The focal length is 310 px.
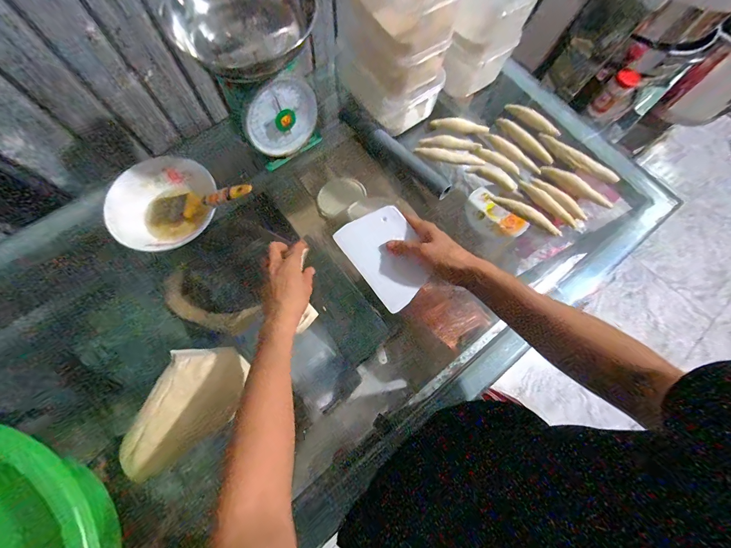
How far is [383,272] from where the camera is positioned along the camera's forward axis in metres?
0.468

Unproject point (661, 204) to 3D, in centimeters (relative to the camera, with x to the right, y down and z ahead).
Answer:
(57.8, -13.6, 60.9)

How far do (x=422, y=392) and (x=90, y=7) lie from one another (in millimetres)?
940

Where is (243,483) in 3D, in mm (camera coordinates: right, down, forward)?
(-106, 182, 271)

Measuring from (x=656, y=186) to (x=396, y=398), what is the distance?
1.008 m

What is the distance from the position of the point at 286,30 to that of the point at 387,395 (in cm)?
115.8

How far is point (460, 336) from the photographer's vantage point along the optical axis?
102.6cm

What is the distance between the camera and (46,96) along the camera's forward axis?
58.2 cm

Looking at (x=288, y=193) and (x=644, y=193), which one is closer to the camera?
(x=644, y=193)

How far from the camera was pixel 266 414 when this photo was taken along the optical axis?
0.330 m

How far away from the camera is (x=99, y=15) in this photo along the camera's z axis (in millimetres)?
553

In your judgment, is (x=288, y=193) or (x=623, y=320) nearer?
(x=288, y=193)

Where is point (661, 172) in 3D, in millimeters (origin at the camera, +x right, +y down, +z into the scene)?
(1563, -534, 1648)

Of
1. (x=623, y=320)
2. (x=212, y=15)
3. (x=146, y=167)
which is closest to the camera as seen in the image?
(x=212, y=15)

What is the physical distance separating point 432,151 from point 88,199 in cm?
71.0

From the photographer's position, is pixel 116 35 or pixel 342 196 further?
pixel 342 196

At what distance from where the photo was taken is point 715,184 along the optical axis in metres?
1.518

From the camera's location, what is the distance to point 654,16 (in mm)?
726

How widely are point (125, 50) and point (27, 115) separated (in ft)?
0.699

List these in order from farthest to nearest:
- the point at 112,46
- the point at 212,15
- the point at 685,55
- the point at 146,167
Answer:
the point at 685,55 > the point at 112,46 > the point at 146,167 > the point at 212,15

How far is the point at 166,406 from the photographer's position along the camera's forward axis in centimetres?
42.2

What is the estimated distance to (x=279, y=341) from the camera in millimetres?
399

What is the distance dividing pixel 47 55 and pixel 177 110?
23.6 centimetres
